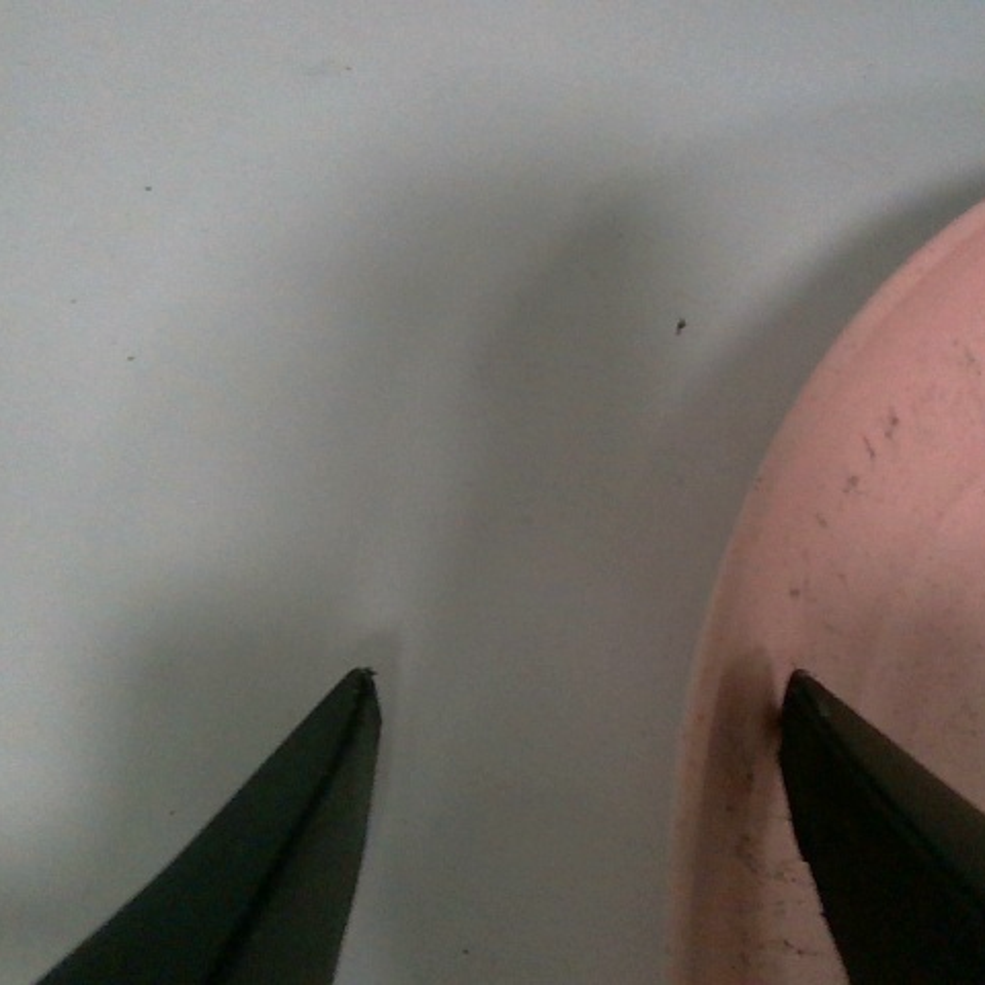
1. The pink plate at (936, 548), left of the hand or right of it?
Right.
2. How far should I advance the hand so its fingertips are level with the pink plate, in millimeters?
18 mm.
